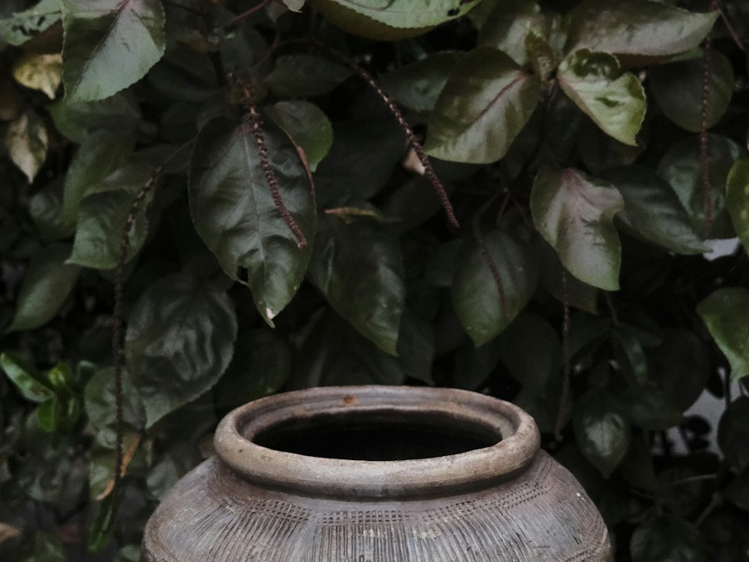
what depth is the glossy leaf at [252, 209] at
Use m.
1.25

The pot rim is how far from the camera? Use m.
1.14

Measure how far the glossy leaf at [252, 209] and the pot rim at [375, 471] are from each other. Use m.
0.21

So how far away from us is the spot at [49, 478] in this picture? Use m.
1.55

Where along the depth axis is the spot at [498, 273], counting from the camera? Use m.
1.36

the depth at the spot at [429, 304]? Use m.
1.46

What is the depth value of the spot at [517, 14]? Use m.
1.36

